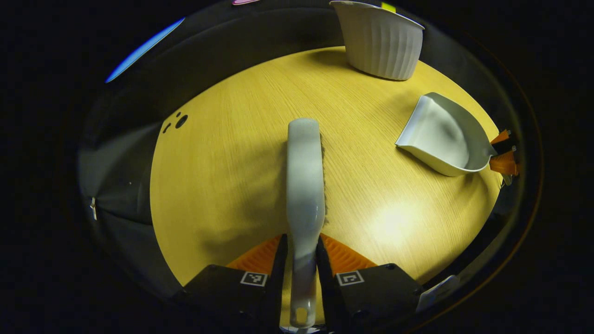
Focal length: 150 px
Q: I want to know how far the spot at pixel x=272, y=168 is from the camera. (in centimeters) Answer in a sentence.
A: The z-distance from the camera to the spot at pixel x=272, y=168 is 20 cm.
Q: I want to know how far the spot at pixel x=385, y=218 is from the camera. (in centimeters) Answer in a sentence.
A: The z-distance from the camera to the spot at pixel x=385, y=218 is 15 cm.
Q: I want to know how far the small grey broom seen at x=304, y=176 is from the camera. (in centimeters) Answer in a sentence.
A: The z-distance from the camera to the small grey broom seen at x=304, y=176 is 13 cm.
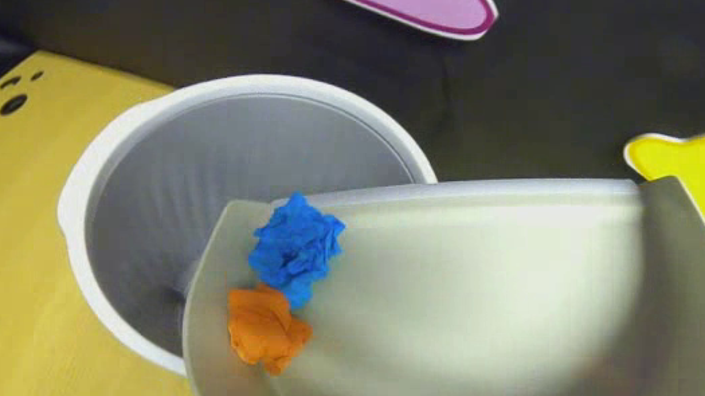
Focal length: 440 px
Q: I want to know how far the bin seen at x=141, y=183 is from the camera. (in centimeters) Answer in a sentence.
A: The z-distance from the camera to the bin seen at x=141, y=183 is 27 cm.
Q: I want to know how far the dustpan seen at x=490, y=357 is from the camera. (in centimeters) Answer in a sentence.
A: The z-distance from the camera to the dustpan seen at x=490, y=357 is 15 cm.
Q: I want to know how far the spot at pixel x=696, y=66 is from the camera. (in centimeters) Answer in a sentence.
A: The z-distance from the camera to the spot at pixel x=696, y=66 is 21 cm.
